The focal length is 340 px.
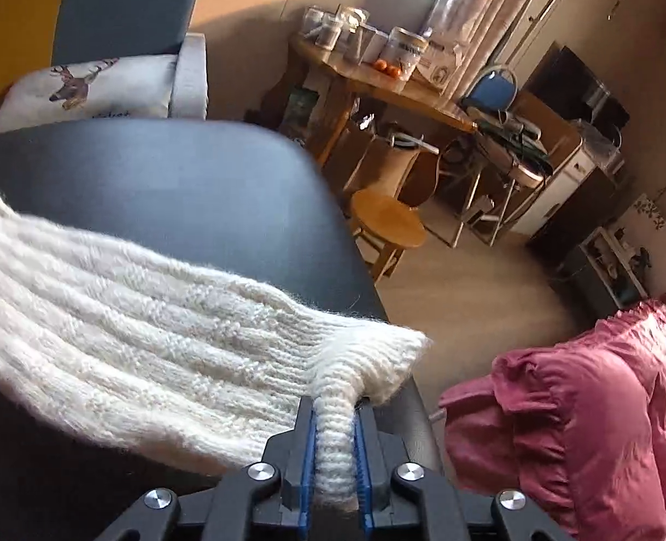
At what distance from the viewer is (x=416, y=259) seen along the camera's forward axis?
1281mm

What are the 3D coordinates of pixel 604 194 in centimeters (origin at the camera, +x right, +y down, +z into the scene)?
(170.5, -55.5, 159.2)

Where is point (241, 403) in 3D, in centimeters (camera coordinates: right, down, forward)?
(-4.3, 6.2, 14.6)

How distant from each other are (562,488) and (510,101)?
162.5 cm

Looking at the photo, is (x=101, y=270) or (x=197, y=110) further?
(x=197, y=110)

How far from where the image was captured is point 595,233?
162.7cm

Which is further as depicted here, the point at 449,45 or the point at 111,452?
the point at 449,45

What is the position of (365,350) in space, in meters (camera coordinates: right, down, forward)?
(0.014, 0.035, 0.144)

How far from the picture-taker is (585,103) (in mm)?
1399

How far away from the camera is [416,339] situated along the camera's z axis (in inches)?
6.20

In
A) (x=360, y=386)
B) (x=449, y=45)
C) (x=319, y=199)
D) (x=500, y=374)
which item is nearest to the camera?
(x=360, y=386)

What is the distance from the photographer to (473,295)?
4.211ft

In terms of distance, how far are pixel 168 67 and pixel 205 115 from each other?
314 millimetres

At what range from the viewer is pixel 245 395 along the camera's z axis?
148 millimetres

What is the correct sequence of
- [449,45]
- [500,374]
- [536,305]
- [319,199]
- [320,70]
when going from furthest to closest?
1. [536,305]
2. [449,45]
3. [320,70]
4. [500,374]
5. [319,199]

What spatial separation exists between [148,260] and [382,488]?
7.60 inches

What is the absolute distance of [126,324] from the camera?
0.164 meters

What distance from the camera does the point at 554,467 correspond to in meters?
0.351

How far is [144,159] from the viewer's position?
32.1 cm

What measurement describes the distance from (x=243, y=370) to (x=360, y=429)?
0.259 feet

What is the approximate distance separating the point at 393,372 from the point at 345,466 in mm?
55

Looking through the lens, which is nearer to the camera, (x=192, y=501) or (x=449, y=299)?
(x=192, y=501)

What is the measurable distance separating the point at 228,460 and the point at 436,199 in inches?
66.49
